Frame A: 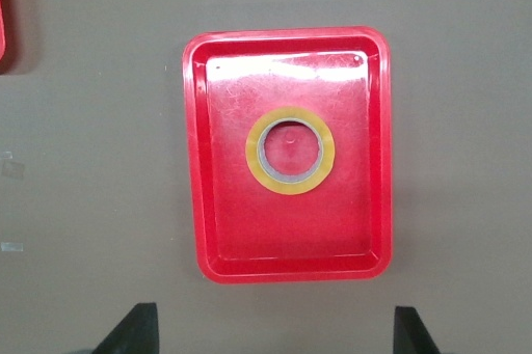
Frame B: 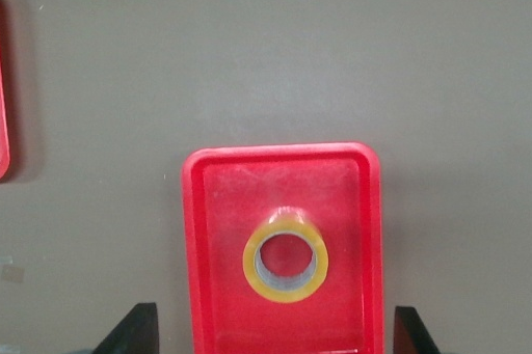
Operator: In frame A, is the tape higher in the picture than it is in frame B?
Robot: yes
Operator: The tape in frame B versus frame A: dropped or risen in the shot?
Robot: dropped
